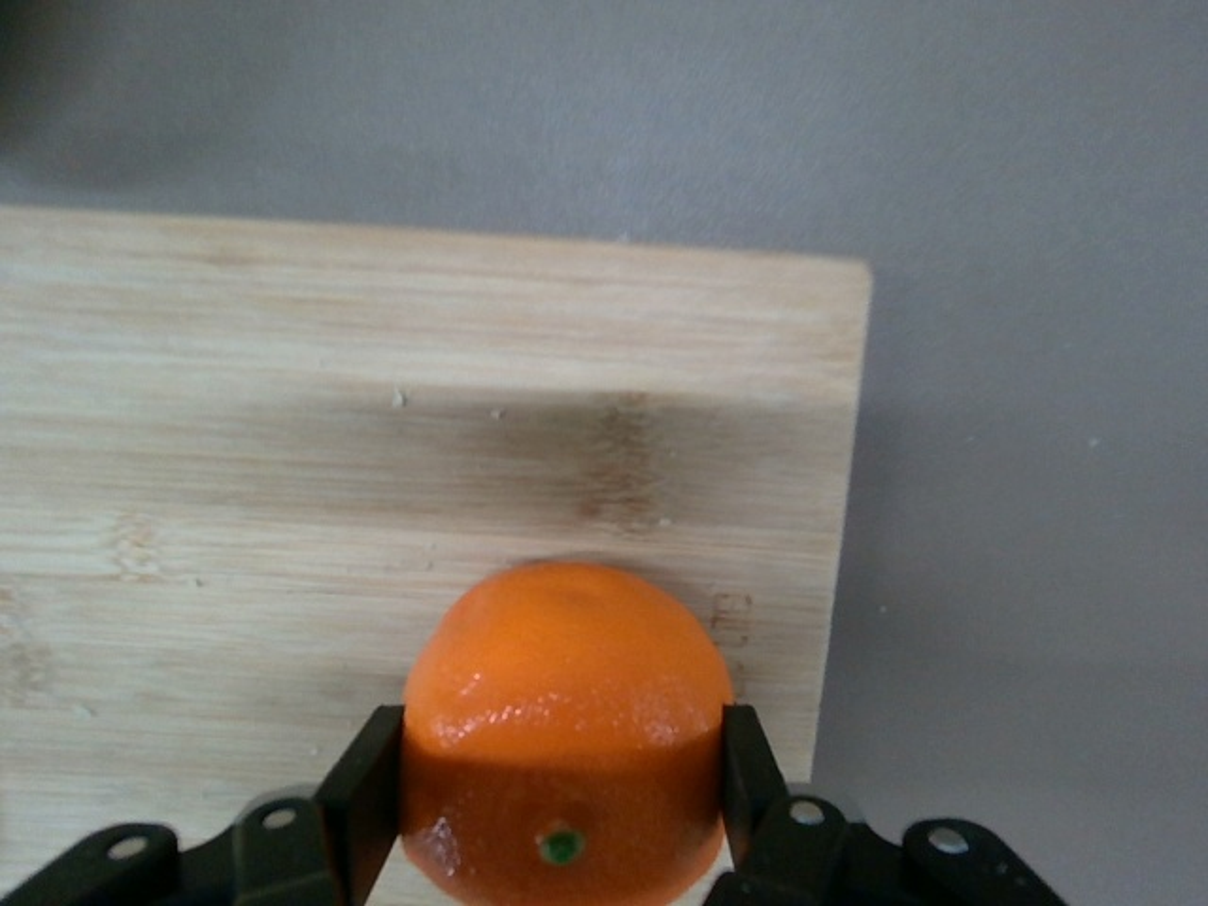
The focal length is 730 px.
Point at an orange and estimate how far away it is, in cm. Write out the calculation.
Pixel: (569, 689)
Edges: (404, 734), (720, 734)
Apparent size = 720 − 404 = 316 px
True size ≈ 6.1 cm
Distance from the camera = focal length × true size ÷ apparent size = 730 × 6.1 ÷ 316 = 14.1 cm
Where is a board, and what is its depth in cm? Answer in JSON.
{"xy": [284, 433], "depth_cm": 17.7}
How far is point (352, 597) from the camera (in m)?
0.186
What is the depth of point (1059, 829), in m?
0.214
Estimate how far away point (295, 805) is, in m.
0.114
